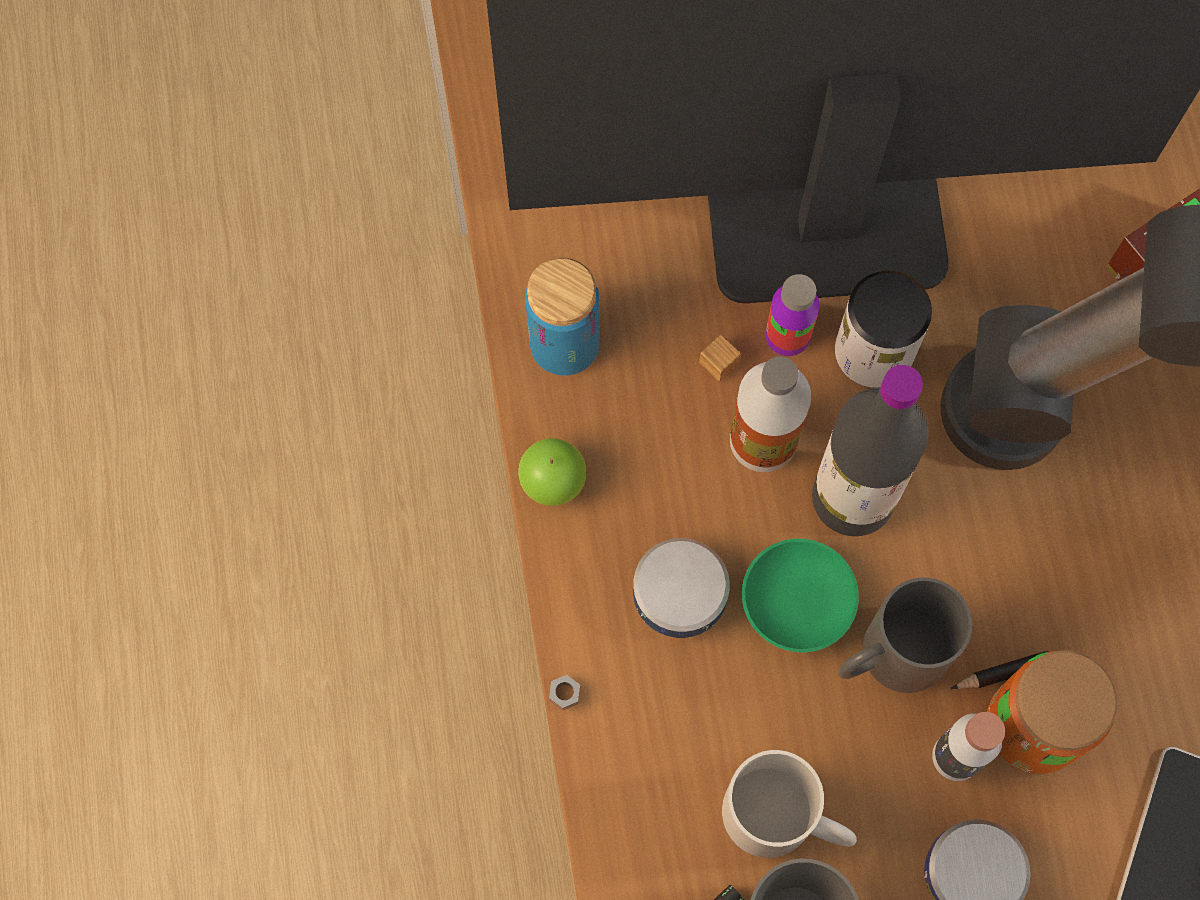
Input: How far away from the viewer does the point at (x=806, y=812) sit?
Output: ~164 cm
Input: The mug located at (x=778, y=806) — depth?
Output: ~164 cm
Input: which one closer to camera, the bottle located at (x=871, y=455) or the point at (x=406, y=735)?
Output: The bottle located at (x=871, y=455)
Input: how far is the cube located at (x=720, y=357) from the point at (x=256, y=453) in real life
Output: ~91 cm
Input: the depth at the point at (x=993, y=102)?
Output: ~162 cm
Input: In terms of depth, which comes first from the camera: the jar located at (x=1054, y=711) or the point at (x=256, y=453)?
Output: The jar located at (x=1054, y=711)
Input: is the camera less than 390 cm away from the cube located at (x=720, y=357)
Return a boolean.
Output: True
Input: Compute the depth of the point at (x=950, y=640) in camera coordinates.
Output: ~166 cm
